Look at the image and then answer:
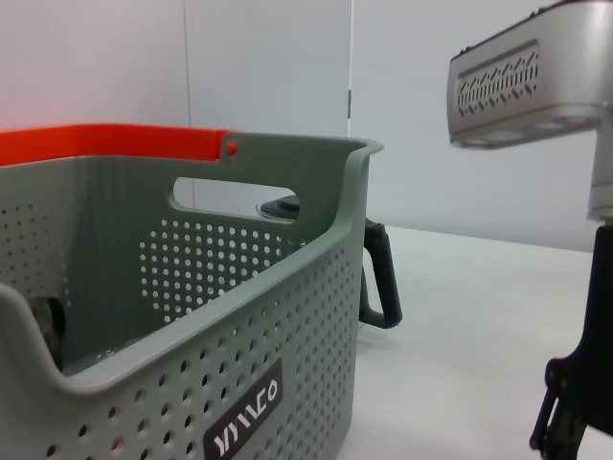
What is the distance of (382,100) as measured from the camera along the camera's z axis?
89.2 centimetres

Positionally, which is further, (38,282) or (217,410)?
(38,282)

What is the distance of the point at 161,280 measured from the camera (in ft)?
1.533

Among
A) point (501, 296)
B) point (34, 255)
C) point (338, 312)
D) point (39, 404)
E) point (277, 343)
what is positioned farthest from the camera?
point (501, 296)

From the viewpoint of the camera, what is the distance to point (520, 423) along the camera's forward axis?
0.410 m

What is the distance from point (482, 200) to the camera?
2.820ft

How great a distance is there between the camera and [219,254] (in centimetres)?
44.6

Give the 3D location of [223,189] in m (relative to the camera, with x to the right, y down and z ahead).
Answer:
(-0.086, -0.050, 0.649)

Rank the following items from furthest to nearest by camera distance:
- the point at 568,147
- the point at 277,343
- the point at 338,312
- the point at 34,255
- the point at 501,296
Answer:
the point at 568,147 → the point at 501,296 → the point at 34,255 → the point at 338,312 → the point at 277,343

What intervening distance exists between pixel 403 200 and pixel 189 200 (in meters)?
0.421

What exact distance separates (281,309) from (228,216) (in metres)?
0.200

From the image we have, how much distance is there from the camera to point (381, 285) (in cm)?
50.1

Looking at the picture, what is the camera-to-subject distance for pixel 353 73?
0.902m

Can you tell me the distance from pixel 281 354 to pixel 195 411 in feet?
0.199

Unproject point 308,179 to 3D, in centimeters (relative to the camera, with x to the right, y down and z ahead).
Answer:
(0.6, -3.7, 39.4)

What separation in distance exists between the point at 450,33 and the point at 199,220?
54.9 cm

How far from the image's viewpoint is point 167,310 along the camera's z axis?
0.473 metres

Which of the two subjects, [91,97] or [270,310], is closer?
[270,310]

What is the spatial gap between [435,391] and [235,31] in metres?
0.422

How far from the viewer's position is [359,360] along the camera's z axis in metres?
0.494

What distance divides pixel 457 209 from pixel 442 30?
0.846 feet

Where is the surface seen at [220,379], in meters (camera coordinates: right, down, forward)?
(-0.029, 0.053, 0.213)

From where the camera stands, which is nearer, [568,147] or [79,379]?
[79,379]
